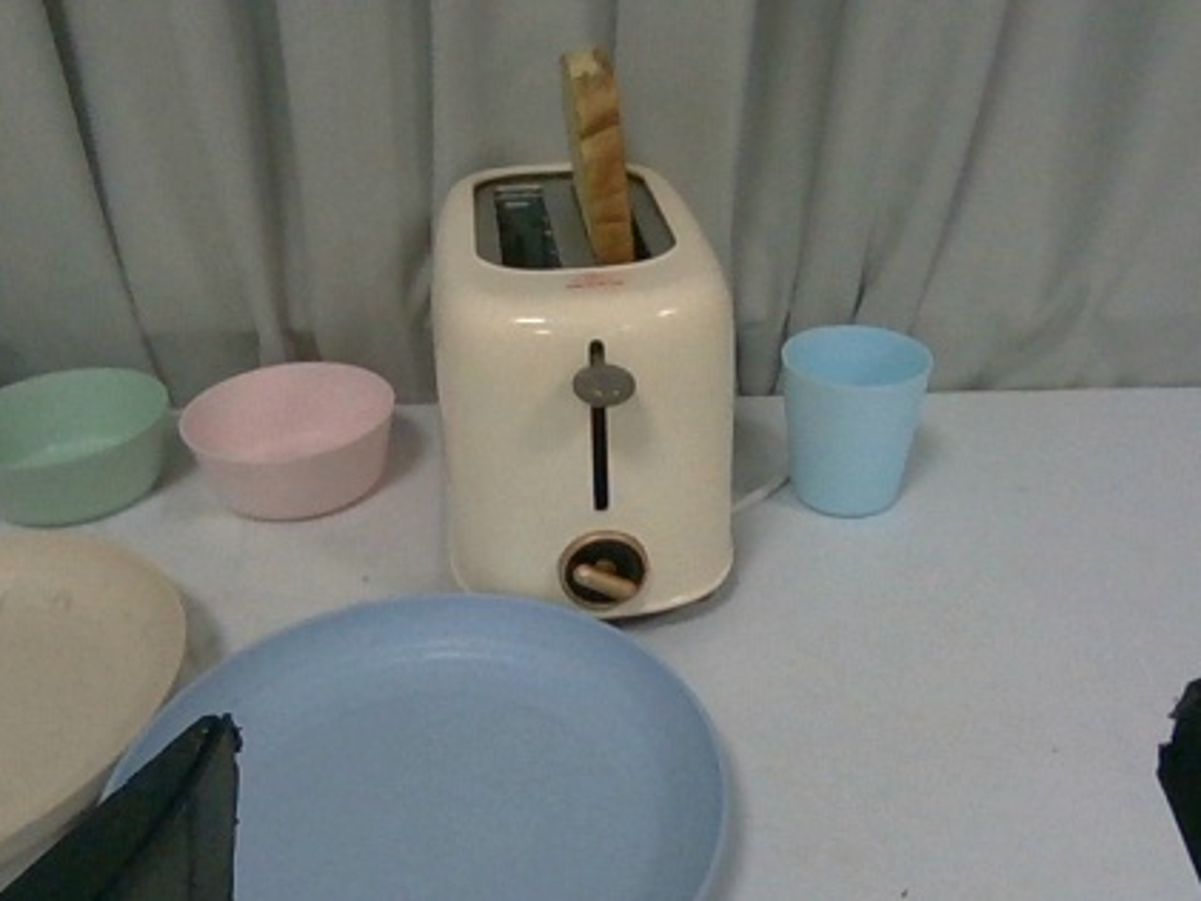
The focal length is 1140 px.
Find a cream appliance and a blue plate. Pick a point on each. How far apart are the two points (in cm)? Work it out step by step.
Cream appliance: at (583, 369), depth ≈ 44.3 cm
Blue plate: at (483, 788), depth ≈ 43.4 cm
Difference in the image plane ≈ 16.5 cm
Depth difference = 44.3 - 43.4 = 0.9 cm
Straight-line distance = √(difference in the image plane² + depth difference²) = √(16.5² + 0.9²) = 16.5 cm
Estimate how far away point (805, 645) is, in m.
0.511
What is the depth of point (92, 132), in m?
0.619
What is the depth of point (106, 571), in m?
0.543
